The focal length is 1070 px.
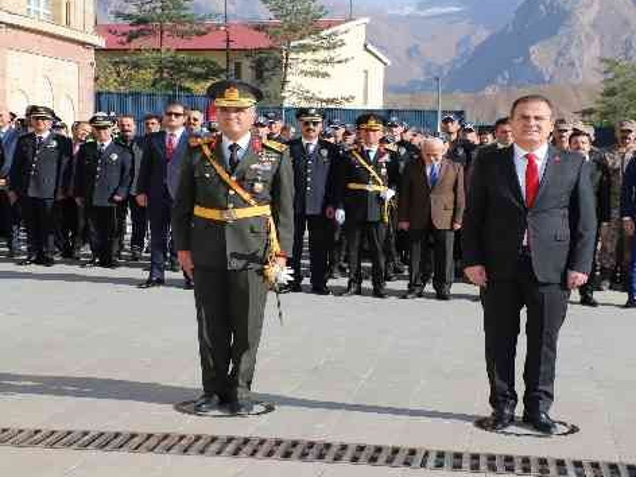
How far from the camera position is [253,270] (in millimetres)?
6423

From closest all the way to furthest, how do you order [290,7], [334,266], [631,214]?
1. [631,214]
2. [334,266]
3. [290,7]

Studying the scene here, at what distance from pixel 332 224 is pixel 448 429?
6.43 m

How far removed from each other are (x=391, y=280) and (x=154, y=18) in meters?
49.5

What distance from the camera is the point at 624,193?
1168cm

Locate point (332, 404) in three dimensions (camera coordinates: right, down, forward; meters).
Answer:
(0.09, 1.02, 6.58)

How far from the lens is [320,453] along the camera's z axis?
18.1ft

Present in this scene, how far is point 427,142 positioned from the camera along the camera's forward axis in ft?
39.9

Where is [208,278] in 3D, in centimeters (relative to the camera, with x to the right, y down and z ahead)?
(-66, 24, 646)

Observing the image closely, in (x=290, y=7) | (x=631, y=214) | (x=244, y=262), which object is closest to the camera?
(x=244, y=262)

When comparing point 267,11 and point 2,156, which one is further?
point 267,11

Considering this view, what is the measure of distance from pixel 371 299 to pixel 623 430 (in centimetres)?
565

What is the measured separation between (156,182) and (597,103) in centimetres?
6460

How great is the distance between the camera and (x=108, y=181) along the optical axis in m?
14.1

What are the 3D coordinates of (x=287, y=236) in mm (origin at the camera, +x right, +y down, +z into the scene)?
(-185, -12, 6529)

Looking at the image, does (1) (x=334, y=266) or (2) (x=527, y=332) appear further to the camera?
(1) (x=334, y=266)

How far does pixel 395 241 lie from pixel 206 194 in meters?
8.42

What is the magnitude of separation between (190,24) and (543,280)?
187 ft

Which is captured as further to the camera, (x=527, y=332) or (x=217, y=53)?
(x=217, y=53)

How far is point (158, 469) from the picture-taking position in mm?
5204

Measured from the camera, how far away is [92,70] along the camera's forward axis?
32.8 m

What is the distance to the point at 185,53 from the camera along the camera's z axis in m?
65.8

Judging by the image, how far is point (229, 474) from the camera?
16.8ft
